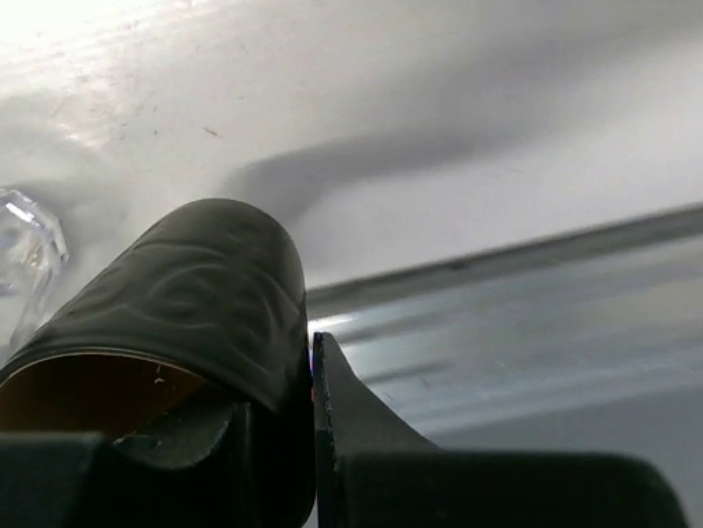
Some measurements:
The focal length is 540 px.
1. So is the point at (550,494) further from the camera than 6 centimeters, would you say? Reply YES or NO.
NO
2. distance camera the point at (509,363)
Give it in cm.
25.9 centimeters
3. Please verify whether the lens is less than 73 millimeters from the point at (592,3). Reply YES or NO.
NO
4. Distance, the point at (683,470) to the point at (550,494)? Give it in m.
0.345 meters
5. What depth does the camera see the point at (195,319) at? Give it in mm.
98 millimeters
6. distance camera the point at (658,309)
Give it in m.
0.245 meters
